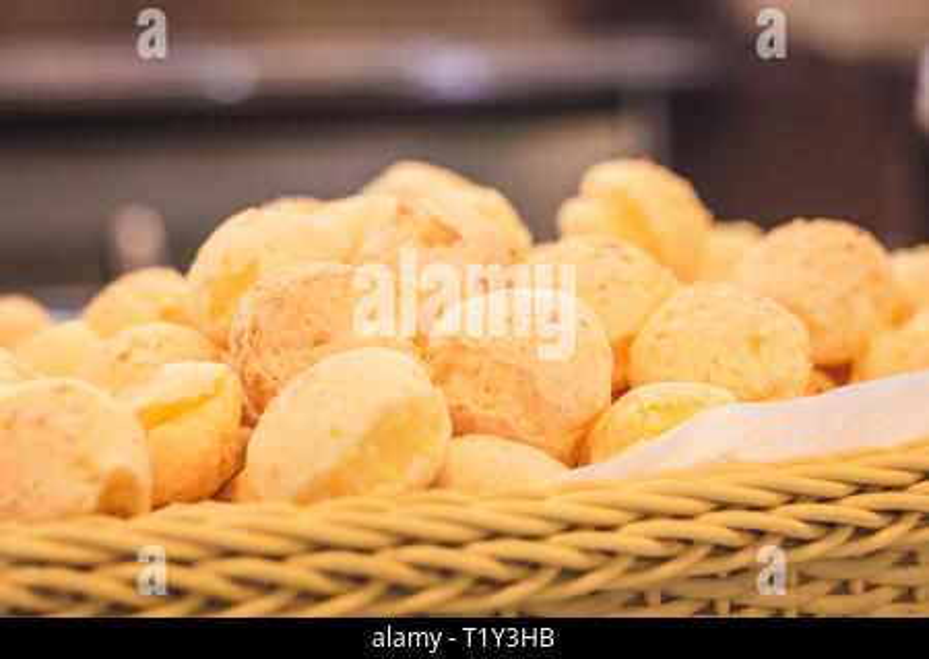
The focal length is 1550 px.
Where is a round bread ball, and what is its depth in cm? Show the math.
Location: (349, 430)
Opposite edges: (246, 463), (442, 401)
Size in the image = √((442 − 246)² + (463 − 401)²) = 206 px
Real size ≈ 5.3 cm
Depth = focal length × real size ÷ size in the image = 1550 × 5.3 ÷ 206 = 39.9 cm
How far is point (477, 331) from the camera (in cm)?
44.0
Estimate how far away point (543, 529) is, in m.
0.377
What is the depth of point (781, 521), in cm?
38.5
